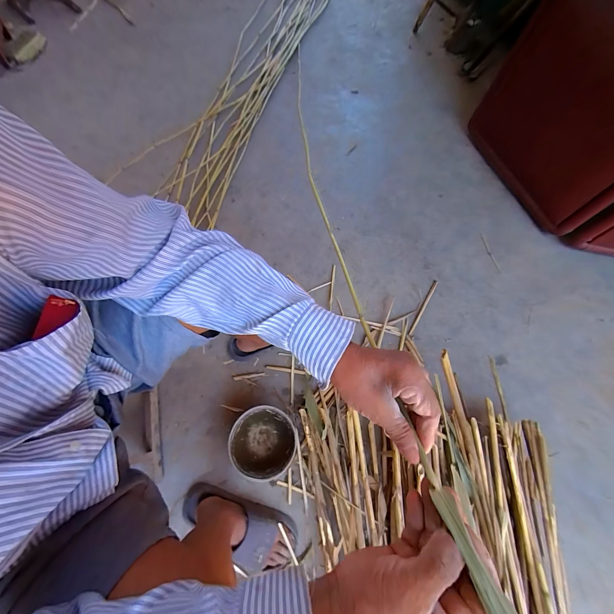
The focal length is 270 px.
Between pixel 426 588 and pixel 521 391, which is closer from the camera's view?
pixel 426 588

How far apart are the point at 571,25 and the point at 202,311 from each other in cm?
141.1

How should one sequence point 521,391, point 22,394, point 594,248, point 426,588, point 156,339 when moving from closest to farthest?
point 426,588 < point 22,394 < point 156,339 < point 521,391 < point 594,248

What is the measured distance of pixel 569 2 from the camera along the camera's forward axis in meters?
0.815

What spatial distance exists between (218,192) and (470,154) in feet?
3.784

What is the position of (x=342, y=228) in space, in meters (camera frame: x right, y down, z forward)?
(0.136, -0.310, 1.059)

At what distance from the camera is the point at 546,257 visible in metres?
1.047

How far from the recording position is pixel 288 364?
801mm

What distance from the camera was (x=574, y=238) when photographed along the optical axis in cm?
103.2

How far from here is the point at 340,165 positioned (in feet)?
3.965

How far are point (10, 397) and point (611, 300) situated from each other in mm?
1576

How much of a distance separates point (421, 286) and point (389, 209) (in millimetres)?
364

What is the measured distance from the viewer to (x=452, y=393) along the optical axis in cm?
64.7

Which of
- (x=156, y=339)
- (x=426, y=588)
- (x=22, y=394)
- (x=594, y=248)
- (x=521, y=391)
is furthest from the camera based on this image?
(x=594, y=248)

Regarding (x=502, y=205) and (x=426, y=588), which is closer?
(x=426, y=588)

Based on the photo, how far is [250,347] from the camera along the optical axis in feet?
2.511

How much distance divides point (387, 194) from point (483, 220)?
15.82 inches

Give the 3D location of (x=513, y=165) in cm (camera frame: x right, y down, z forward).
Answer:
(89.9, -62.0, 118.7)

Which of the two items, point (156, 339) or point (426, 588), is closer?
point (426, 588)

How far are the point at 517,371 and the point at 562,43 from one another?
1096mm

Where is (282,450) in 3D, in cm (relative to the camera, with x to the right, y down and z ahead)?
(-6.5, 37.7, 71.6)

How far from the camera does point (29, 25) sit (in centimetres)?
142.7

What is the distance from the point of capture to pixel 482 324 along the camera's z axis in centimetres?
92.3
